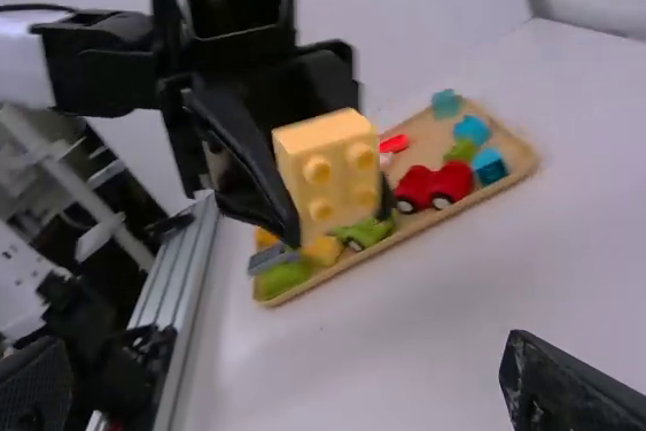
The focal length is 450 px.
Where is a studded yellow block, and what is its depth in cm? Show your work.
Location: (326, 154)
Endpoints: (316, 117), (352, 223)
Apparent span = √((352 - 316)² + (223 - 117)²) = 112 px
Real span ≈ 3.9 cm
Distance = focal length × real span / apparent span = 450 × 3.9 / 112 = 15.7 cm
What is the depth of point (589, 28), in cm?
67.7
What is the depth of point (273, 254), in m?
0.57
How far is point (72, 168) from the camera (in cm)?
133.4
